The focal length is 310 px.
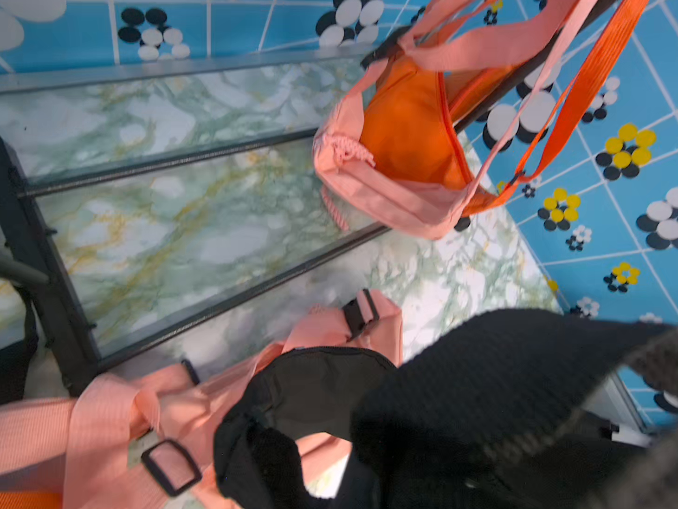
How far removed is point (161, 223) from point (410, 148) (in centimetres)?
35.9

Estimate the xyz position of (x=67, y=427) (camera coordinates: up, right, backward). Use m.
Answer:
(-0.121, -0.202, -0.273)

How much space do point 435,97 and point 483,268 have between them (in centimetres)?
34.0

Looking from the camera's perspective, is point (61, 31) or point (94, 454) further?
point (61, 31)

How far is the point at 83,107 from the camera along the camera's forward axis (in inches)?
16.42

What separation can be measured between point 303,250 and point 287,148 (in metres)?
0.16

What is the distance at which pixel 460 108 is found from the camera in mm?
469

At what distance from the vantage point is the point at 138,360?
0.38 metres

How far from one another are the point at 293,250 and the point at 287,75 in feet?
0.97

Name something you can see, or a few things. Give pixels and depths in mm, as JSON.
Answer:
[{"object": "orange bag", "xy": [406, 132], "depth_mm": 463}]

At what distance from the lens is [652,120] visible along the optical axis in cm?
45.7

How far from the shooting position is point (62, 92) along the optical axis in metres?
0.41

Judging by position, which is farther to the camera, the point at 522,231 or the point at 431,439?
the point at 522,231

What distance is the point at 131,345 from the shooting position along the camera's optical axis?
36.5 cm

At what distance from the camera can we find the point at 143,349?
1.202 feet

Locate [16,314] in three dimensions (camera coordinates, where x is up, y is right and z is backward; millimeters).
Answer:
(-52, -305, -348)

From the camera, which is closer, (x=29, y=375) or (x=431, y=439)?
(x=431, y=439)

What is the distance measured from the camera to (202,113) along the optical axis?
1.541 feet
